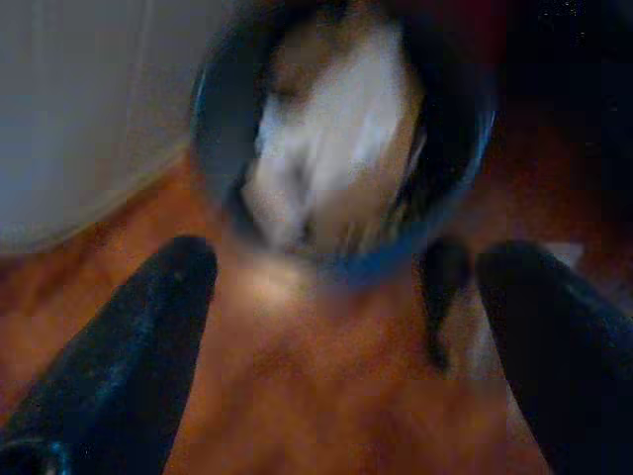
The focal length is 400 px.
[INFO] measured depth of the point at 34,62: 318 millimeters
[INFO] lens-to-point at 282,441 distance: 591 millimeters
[INFO] the point at 363,95 depth: 402 millimeters
[INFO] the point at 366,245 vs the point at 340,401 farther: the point at 340,401
[INFO] the point at 598,382 distance to camera: 63 millimeters
